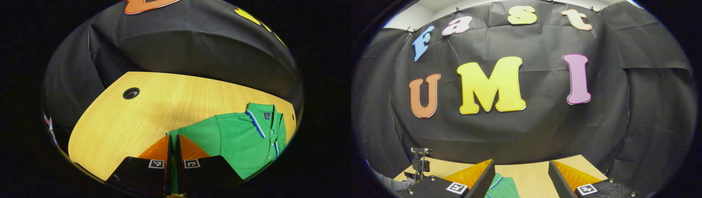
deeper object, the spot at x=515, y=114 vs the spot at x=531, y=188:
spot at x=515, y=114
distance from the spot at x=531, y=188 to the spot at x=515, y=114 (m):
0.403
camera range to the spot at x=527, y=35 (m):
0.610
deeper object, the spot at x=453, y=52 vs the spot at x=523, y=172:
spot at x=453, y=52
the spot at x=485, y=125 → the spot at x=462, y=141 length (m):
0.180
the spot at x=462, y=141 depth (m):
0.525
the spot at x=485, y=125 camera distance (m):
0.541
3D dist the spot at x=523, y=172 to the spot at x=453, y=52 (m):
0.876
